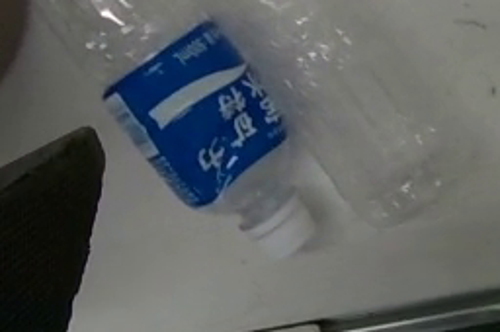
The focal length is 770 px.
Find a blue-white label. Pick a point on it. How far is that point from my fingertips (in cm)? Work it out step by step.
Where the fingertips would meet: at (311, 151), depth ≈ 14.9 cm
Blue-white label: at (194, 108), depth ≈ 34.0 cm
Ahead = object depth − fingertip depth = 34.0 − 14.9 = 19.1 cm
Right of the fingertips ≈ -6.0 cm
Down from the fingertips ≈ 0.2 cm
Distance = √(ahead² + right² + down²) = √(19.1² + (-6.0)² + 0.2²) = 20.0 cm
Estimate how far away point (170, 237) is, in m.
0.41
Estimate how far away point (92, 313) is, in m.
0.43
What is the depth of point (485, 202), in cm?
40.0
